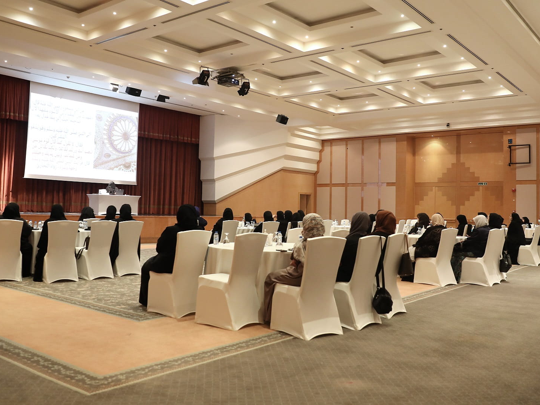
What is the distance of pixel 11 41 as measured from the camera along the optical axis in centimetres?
909

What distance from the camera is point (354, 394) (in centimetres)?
297

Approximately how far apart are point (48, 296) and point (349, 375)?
3.95 metres

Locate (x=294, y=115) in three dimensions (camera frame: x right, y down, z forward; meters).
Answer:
(0.81, -2.84, 15.93)

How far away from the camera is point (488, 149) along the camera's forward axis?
1708 centimetres

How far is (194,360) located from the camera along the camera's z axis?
139 inches

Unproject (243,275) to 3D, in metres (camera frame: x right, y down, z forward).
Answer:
(-0.25, 0.71, 4.67)

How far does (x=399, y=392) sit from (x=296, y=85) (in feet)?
37.5

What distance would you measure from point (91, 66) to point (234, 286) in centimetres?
824

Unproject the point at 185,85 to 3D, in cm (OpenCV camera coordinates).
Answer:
(-217, -299, 1231)

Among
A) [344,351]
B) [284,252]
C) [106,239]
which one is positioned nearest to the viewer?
[344,351]

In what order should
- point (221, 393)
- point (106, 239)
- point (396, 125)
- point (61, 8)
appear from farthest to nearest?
point (396, 125)
point (61, 8)
point (106, 239)
point (221, 393)

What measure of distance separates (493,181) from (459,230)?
29.1ft

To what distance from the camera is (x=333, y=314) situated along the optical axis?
4.48 m

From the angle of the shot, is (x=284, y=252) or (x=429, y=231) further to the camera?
(x=429, y=231)

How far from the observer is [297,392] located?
2.97m

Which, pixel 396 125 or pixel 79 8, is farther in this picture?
pixel 396 125

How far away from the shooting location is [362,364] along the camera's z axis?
3.57 meters

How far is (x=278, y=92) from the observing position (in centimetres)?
1393

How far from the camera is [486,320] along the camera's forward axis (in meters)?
5.17

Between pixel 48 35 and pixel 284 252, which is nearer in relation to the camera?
pixel 284 252

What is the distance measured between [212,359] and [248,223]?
323 inches

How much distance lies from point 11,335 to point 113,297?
184 cm
